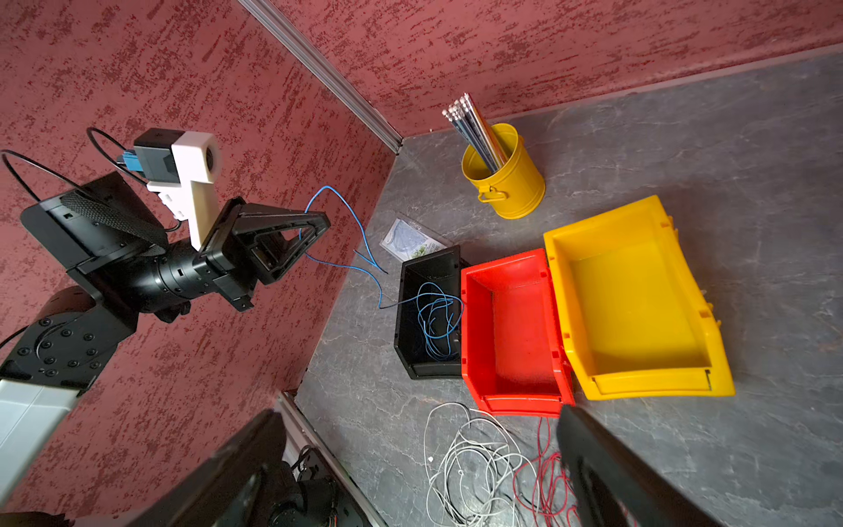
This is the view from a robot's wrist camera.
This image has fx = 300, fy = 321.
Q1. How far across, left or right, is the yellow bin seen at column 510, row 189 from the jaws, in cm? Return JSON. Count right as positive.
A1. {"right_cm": 14.0}

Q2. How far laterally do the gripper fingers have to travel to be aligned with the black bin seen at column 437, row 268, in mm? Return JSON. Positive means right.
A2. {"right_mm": 34}

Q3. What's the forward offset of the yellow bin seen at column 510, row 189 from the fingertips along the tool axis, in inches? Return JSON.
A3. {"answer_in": 15.0}

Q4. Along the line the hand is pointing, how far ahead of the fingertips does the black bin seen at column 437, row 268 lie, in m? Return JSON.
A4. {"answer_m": 0.396}

